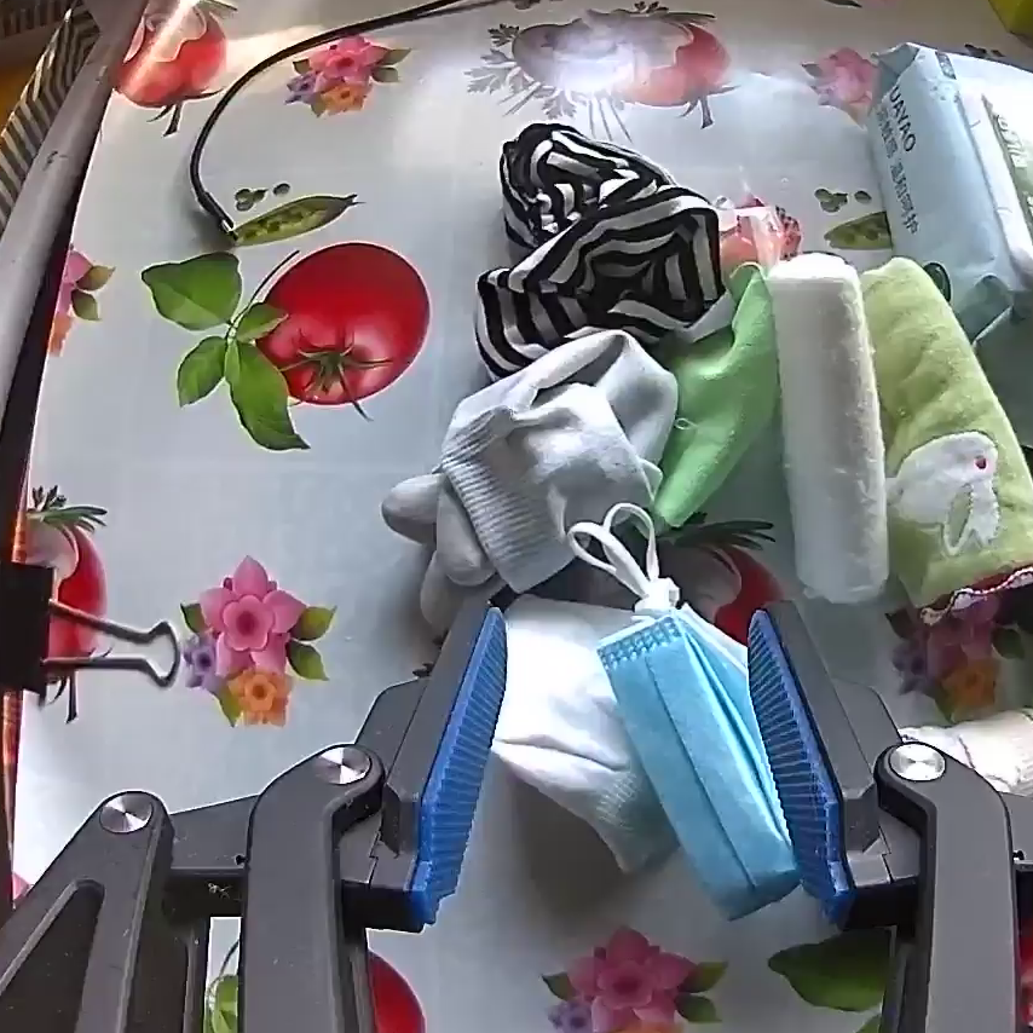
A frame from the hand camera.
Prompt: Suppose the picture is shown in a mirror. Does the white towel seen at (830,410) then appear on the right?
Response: No

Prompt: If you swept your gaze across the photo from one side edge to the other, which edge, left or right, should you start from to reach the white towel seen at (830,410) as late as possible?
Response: Left

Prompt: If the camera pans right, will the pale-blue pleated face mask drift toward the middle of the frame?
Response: Yes

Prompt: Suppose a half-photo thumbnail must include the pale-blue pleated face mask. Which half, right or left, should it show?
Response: Right

